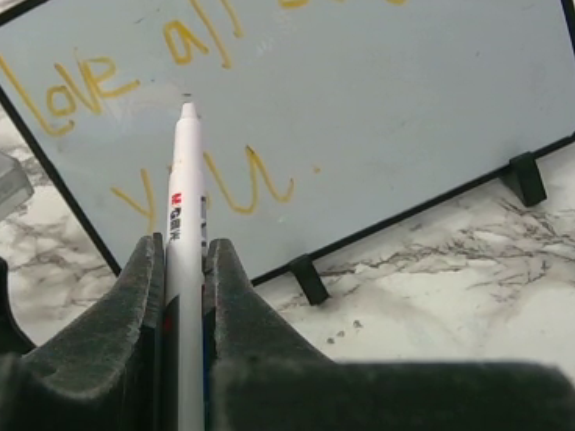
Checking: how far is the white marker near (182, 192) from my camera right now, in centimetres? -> 15.3 centimetres
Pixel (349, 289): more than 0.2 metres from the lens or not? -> Yes
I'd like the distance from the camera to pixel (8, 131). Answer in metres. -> 0.586 metres
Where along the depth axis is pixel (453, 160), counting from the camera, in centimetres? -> 36.7 centimetres
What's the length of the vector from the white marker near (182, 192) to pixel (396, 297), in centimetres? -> 24.7 centimetres
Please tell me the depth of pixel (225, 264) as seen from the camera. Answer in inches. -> 5.0 inches
